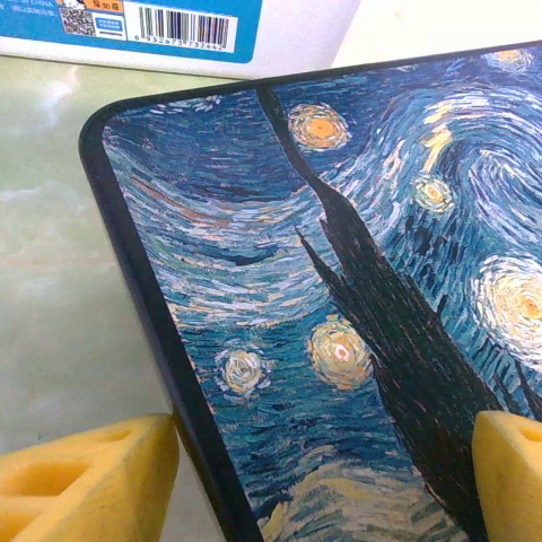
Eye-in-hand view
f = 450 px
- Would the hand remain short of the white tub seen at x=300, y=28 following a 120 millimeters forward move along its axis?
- Yes
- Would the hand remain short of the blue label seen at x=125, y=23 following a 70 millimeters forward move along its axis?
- Yes
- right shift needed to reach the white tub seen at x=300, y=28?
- No
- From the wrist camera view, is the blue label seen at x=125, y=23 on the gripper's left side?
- Yes
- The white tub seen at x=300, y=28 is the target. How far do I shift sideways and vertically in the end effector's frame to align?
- Left by 12 millimeters, up by 71 millimeters
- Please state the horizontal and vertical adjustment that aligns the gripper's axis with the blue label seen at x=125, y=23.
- Left by 88 millimeters, up by 73 millimeters
